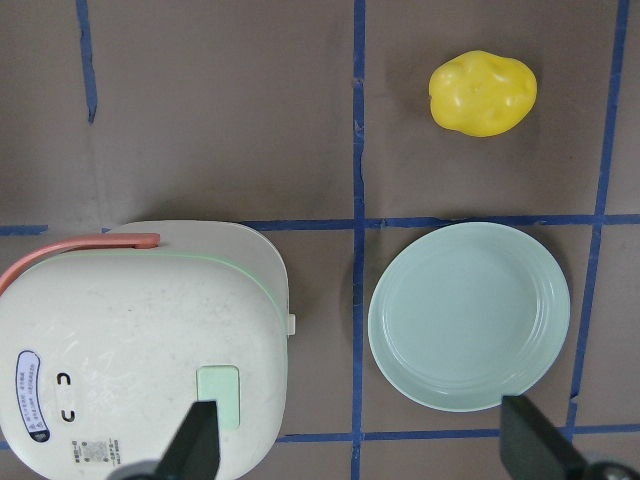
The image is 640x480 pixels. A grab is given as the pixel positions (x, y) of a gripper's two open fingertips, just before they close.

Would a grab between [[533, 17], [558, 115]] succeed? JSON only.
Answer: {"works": false, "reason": "misses"}

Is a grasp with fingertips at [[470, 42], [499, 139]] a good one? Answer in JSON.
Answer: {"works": true}

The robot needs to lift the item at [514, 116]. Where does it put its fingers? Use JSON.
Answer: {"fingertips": [[466, 147], [486, 42]]}

